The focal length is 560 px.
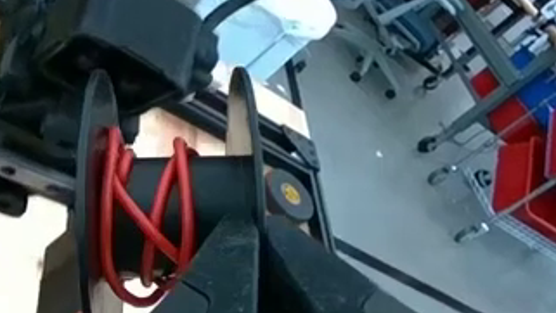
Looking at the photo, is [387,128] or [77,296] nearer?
[77,296]

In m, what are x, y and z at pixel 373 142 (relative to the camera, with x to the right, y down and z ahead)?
(0.517, -0.079, 3.217)

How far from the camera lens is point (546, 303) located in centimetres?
341.2

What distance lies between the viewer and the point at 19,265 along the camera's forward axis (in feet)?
1.344

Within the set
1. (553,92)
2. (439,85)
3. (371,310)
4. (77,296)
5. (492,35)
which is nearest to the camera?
(371,310)

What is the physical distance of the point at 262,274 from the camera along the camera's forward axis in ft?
0.292

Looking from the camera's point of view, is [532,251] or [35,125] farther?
[532,251]

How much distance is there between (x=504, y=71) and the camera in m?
3.513

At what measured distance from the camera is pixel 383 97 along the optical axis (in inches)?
151.58

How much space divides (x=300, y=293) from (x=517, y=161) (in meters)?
3.353

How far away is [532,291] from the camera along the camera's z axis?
3389mm

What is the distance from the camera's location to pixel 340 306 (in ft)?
0.232

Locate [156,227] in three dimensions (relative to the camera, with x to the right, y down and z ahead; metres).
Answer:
(-0.026, 0.015, 0.119)

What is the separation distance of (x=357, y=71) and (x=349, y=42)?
1.395 ft

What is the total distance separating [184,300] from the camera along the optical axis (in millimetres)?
69

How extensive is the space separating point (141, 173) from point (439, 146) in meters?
3.883

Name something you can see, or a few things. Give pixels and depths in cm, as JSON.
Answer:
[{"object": "small black reel", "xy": [220, 194], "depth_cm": 12.2}]

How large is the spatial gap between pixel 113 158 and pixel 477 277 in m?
3.112
